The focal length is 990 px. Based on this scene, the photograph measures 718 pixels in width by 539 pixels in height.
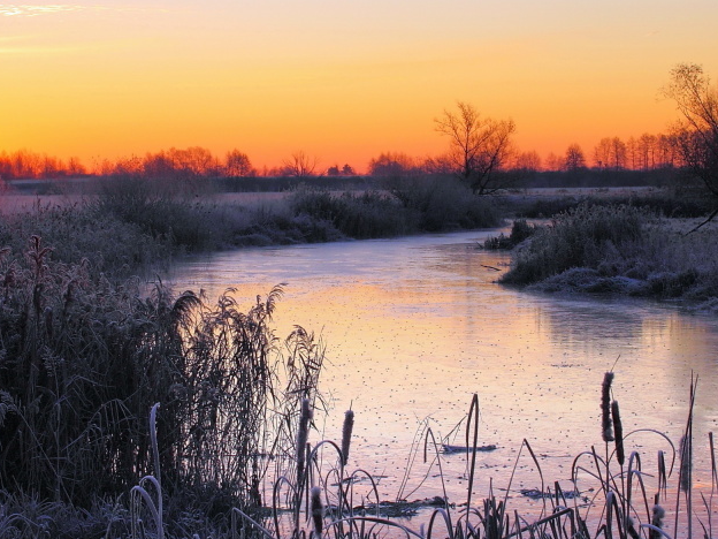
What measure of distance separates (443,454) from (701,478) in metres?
1.68

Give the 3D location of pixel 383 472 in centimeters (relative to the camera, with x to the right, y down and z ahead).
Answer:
(16, 134, 648)

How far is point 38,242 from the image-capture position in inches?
228

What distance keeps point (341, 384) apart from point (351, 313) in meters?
5.43

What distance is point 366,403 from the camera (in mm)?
8658

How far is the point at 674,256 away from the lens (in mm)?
18834

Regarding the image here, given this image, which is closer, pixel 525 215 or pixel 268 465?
pixel 268 465

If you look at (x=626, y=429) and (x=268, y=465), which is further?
(x=626, y=429)

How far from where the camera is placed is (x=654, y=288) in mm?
17648

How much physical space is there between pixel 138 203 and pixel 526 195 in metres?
42.3

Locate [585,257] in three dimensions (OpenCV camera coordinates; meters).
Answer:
(4.55, -0.24, 20.24)

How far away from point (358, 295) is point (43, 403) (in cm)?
1227

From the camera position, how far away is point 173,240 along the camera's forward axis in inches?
1157

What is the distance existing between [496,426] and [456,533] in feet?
14.3

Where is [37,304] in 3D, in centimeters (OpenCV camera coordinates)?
(-186, 20, 561)

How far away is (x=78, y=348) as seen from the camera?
18.7 feet

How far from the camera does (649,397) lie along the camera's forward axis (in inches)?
358

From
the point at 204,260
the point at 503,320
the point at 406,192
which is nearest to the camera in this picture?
the point at 503,320

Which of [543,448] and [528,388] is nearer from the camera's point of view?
[543,448]

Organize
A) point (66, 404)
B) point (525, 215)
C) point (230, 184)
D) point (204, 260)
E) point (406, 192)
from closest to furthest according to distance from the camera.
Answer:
point (66, 404)
point (204, 260)
point (406, 192)
point (525, 215)
point (230, 184)

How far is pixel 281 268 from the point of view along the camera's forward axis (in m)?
23.7

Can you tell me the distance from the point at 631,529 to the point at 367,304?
13.0 meters

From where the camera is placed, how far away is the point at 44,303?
5809mm
